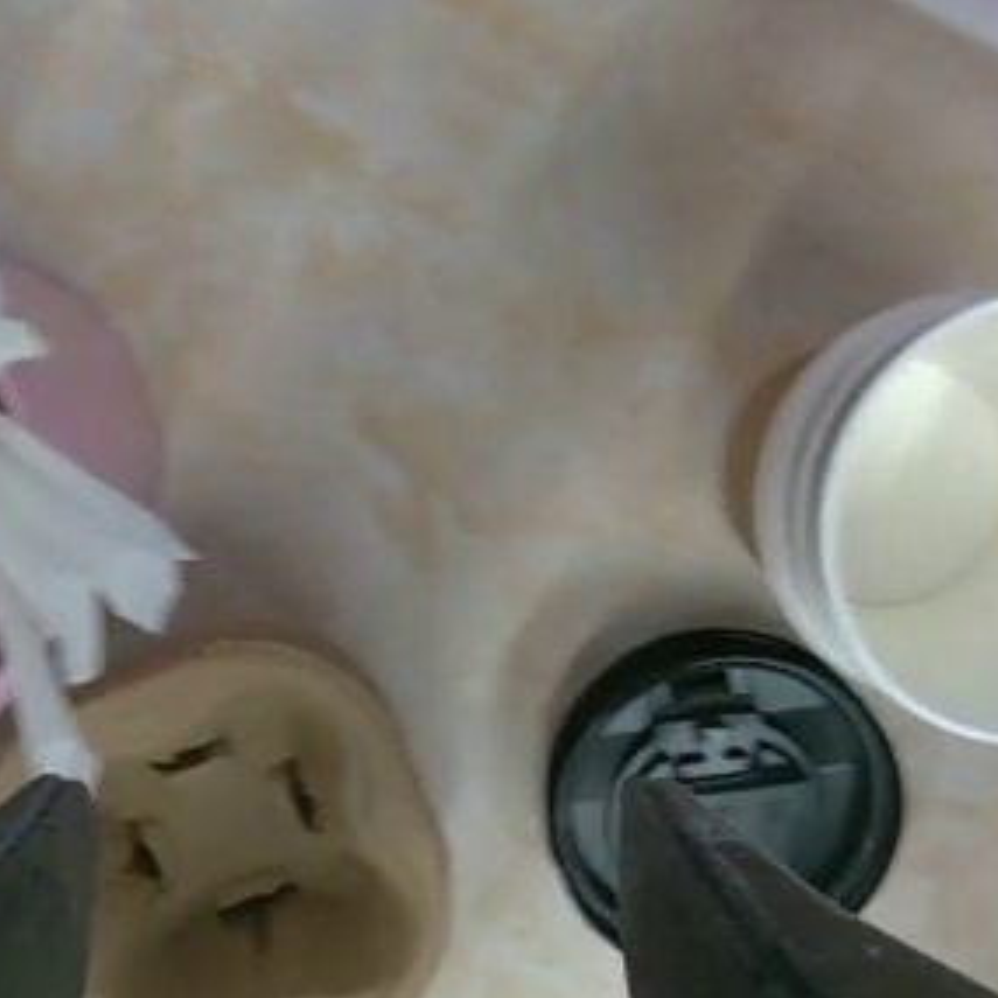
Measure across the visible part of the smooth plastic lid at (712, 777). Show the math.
Actual span ≈ 9.2 cm
Opposite edges: (549, 799), (889, 755)
Apparent span = √((889 - 549)² + (799 - 755)²) = 343 px
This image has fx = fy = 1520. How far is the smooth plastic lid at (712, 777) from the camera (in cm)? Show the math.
Depth = focal length × actual span / apparent span = 1520 × 9.2 / 343 = 40.8 cm
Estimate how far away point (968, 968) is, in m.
0.44
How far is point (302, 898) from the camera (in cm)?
40.0
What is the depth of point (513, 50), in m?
0.40
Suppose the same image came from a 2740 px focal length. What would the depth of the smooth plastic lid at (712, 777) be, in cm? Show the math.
Depth = focal length × actual span / apparent span = 2740 × 9.2 / 343 = 73.5 cm
